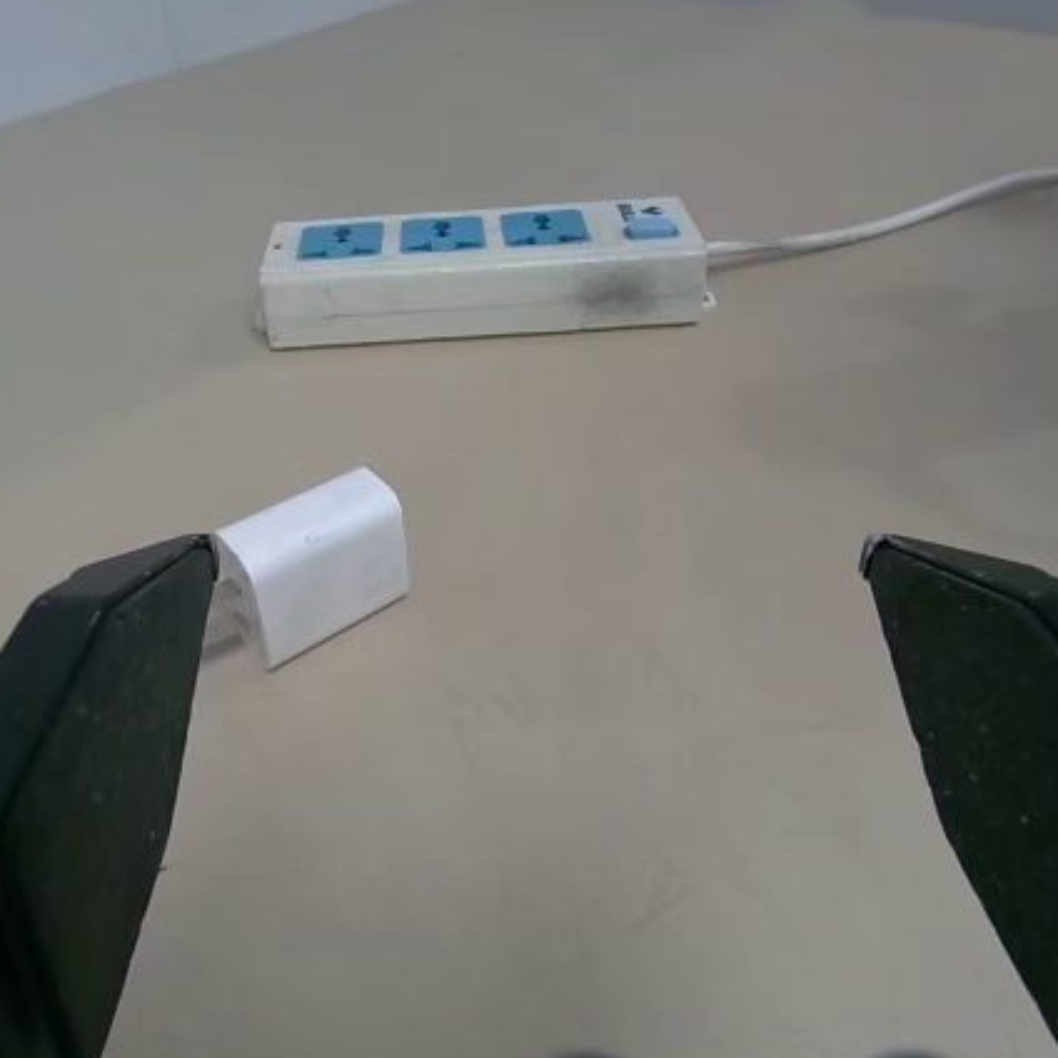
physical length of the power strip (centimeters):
17.4
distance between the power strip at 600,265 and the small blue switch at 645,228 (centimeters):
3.0
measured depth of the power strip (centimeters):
38.6
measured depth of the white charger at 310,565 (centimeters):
26.3
